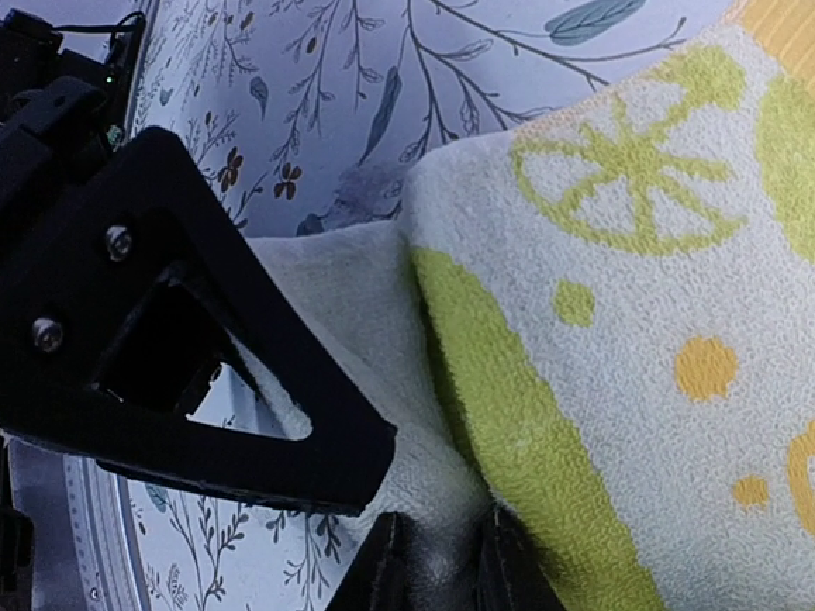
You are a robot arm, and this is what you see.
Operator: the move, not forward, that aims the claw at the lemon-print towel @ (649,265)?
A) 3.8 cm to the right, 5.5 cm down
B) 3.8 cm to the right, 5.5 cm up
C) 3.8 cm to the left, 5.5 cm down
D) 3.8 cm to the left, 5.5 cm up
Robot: B) 3.8 cm to the right, 5.5 cm up
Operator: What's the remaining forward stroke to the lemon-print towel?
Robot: 1.4 cm
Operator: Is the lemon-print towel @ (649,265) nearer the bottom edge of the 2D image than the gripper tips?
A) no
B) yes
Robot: A) no
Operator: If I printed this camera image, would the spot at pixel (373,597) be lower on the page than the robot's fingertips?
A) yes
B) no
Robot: A) yes
